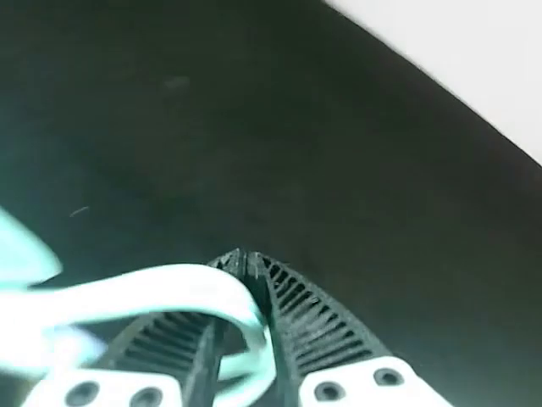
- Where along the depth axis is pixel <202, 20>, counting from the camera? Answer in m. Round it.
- I'd say 0.32 m.
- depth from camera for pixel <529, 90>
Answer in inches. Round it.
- It's 14 in away.
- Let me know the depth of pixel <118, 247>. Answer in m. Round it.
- Roughly 0.21 m from the viewpoint.
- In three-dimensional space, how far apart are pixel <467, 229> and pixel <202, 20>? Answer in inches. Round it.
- Approximately 11 in.
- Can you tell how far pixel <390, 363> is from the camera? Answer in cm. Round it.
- I'd say 8 cm.
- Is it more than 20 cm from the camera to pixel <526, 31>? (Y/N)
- Y
